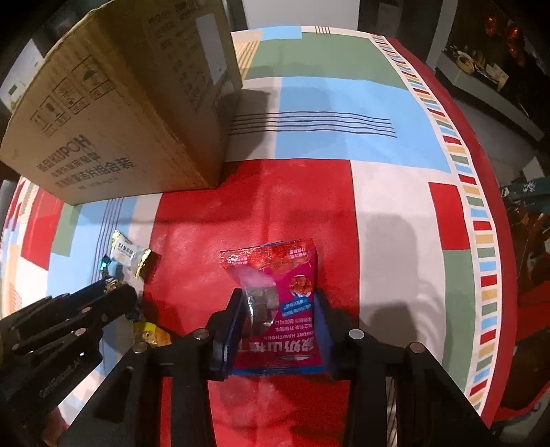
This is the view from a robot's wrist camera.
Depth-wise, the point at (x=424, y=185) or the point at (x=248, y=409): which comes first? That would be the point at (x=248, y=409).
What's the distance to the point at (x=400, y=315) from the camera position? Close to 4.6in.
how far away is the point at (x=284, y=346) from the camera in this shot About 4.1in from the camera.
Camera distance of the point at (x=330, y=285)? Looks like 5.0in.
What depth would a depth sensor at the camera report for the point at (x=389, y=127)? Estimated at 6.4in.
Tell me the distance from the viewpoint to the point at (x=232, y=89). Its depth is about 6.3in.
Estimate, in the real 3D scene, the distance from the point at (x=330, y=285) to the point at (x=232, y=89). It's about 7.4in.
